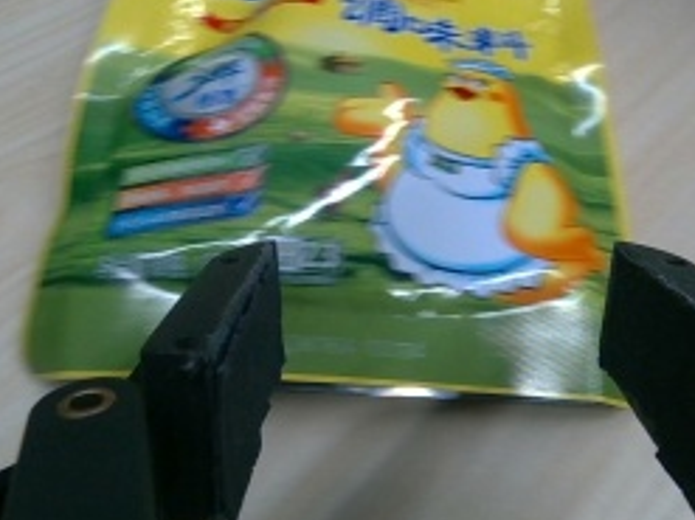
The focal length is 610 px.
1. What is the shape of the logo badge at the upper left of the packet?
Oval
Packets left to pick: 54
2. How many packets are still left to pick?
54 packets
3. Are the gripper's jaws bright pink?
No, they are black
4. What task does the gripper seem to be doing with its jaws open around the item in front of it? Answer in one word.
Grasping
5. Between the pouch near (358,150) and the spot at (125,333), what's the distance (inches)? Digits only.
2.7
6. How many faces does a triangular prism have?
Five faces
